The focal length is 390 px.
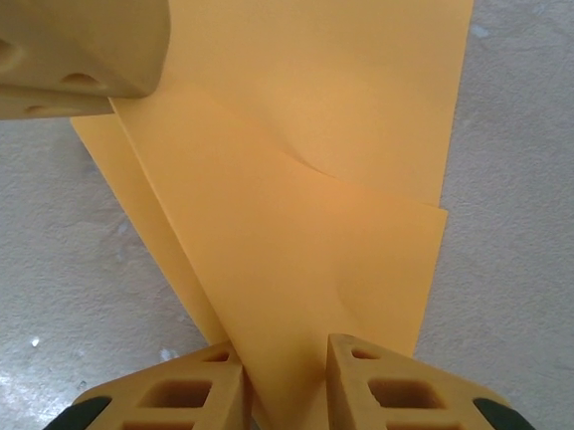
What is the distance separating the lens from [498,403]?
63 millimetres

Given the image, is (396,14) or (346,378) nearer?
(346,378)

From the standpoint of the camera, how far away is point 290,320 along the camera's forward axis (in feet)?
0.297

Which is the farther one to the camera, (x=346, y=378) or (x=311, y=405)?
(x=311, y=405)

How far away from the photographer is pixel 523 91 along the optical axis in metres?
0.109

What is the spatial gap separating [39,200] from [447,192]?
0.348 ft

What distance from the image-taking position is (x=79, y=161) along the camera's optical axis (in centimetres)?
10.0

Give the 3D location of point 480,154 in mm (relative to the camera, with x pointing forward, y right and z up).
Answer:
(106, 53, 16)

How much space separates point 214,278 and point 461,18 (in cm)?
9.8

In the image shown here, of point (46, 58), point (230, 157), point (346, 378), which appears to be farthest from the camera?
point (230, 157)

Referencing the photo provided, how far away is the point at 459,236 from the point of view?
0.342 ft

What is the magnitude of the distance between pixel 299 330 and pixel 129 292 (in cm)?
4.4

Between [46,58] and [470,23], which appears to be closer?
[46,58]

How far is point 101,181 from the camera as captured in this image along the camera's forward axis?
10.0cm

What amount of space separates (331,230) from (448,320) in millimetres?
39

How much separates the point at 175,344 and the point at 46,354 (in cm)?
3.1

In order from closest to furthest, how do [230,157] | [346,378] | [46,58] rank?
[46,58]
[346,378]
[230,157]

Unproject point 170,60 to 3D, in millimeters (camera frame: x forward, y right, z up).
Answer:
(101, -30, 40)

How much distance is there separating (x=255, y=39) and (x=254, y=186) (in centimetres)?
4.1

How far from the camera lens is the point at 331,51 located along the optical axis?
0.104 metres

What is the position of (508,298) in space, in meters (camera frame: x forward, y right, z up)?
(0.104, 0.059, -0.022)

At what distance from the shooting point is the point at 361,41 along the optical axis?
4.14 inches

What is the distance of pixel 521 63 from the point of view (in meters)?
0.109
